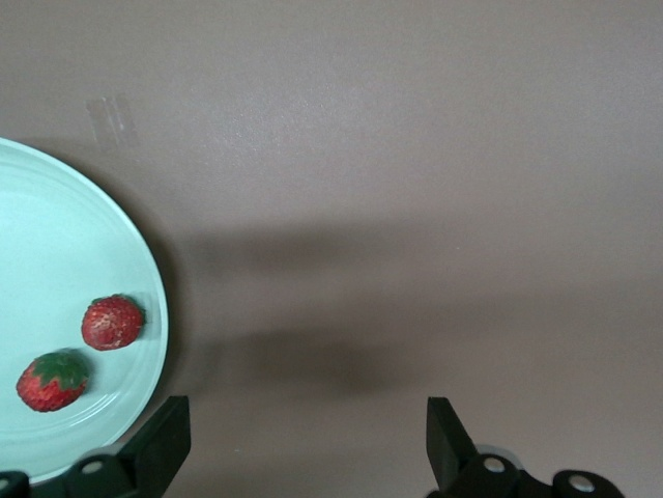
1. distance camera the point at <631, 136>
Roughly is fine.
Around 0.26 metres
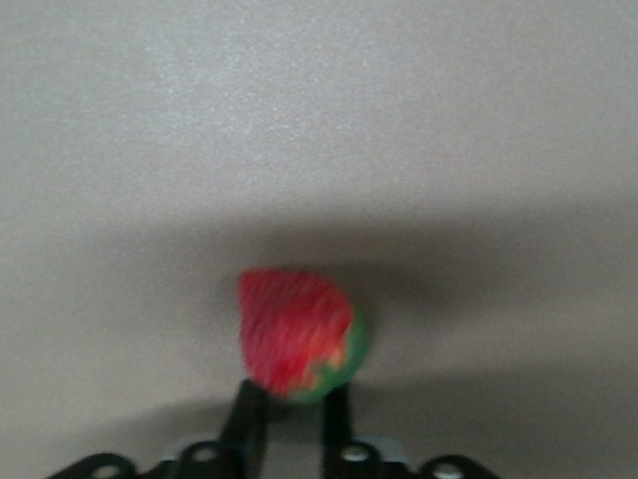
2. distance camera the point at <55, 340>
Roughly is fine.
Around 0.16 metres
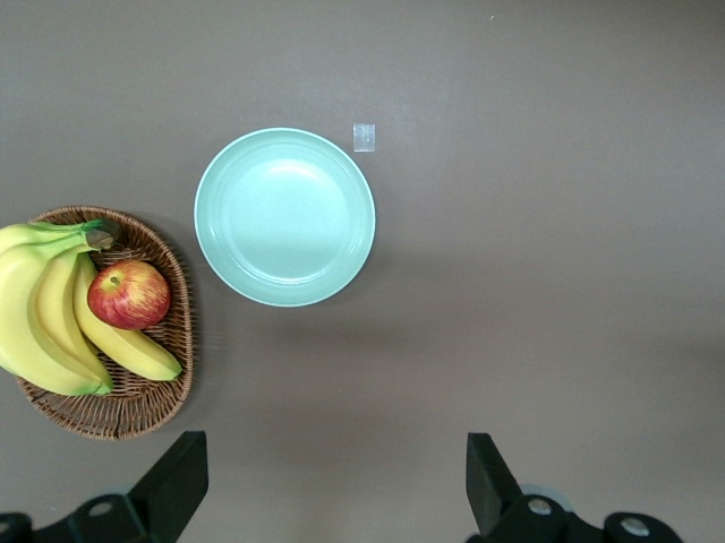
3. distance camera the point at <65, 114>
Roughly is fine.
Around 0.47 metres
